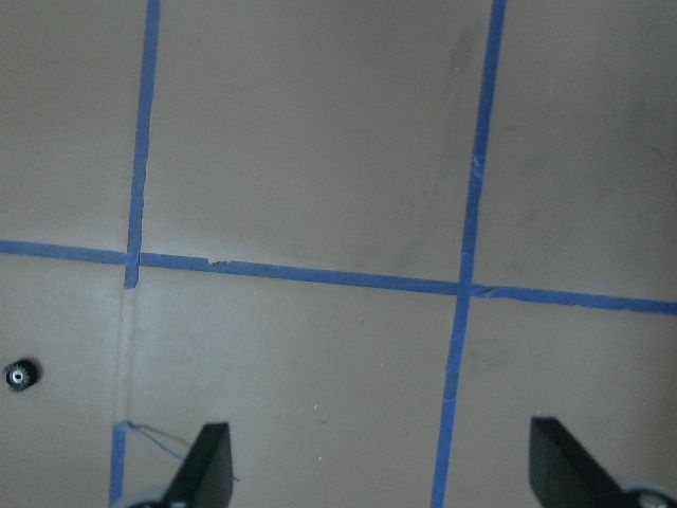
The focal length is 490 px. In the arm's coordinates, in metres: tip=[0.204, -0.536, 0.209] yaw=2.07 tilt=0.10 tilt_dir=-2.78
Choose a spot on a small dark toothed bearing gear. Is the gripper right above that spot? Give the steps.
Small dark toothed bearing gear: pixel (22, 375)
Spot straight below the gripper: (354, 327)
Offset right in the picture ≈ -0.247 m
Offset up in the picture ≈ -0.028 m
Picture right, in the arm's axes = (cos(yaw), sin(yaw)) = (cos(2.07), sin(2.07)) = (-0.479, 0.878)
Picture up, in the arm's axes = (-sin(yaw), cos(yaw)) = (-0.878, -0.479)
Move = offset right · picture right + offset up · picture up = -0.247 · (-0.479, 0.878) + (-0.028) · (-0.878, -0.479) = (0.143, -0.203) m
Target = tip + move = (0.204, -0.536) + (0.143, -0.203) = (0.347, -0.739) m
Distance to move = √(0.143² + (-0.203)²) = 0.248 m
Lined up (within 0.02 m)? 0.248 ≥ 0.02, so no
